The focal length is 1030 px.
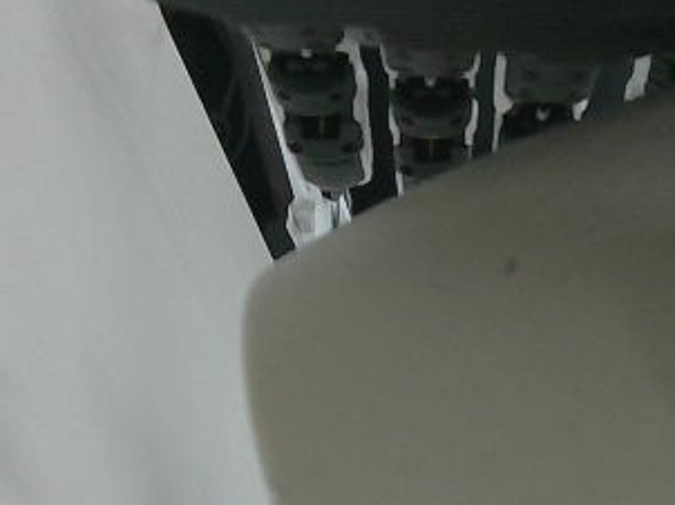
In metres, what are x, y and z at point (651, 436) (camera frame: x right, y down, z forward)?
(0.034, 0.020, 0.109)

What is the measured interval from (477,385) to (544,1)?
1.74 inches

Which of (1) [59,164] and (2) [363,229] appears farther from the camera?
(1) [59,164]

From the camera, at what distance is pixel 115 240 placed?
0.500m

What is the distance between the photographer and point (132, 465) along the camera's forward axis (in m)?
0.466

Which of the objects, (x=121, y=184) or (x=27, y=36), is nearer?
(x=27, y=36)

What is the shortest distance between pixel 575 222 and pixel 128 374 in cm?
39.1

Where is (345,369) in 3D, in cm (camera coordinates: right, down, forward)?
(0.1, 1.4, 12.5)

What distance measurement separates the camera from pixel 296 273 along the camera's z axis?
5.34 inches

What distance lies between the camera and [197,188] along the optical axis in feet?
2.121

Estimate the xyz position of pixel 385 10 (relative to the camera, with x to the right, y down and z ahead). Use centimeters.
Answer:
(0.5, -2.3, 9.8)

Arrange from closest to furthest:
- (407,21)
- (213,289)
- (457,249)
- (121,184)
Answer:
(407,21)
(457,249)
(121,184)
(213,289)

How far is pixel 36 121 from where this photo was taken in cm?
44.3

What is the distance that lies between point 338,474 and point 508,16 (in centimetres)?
5.9

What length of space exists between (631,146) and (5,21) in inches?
14.40

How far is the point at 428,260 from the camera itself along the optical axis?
12.2cm

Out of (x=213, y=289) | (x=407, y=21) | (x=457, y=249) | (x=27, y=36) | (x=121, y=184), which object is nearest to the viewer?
(x=407, y=21)

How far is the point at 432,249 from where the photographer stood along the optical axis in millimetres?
123

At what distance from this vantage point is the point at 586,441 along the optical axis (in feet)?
0.365

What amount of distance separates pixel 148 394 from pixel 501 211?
40.2 cm

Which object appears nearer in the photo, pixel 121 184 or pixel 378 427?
pixel 378 427

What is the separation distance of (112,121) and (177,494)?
0.187m

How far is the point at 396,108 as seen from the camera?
16.4 cm
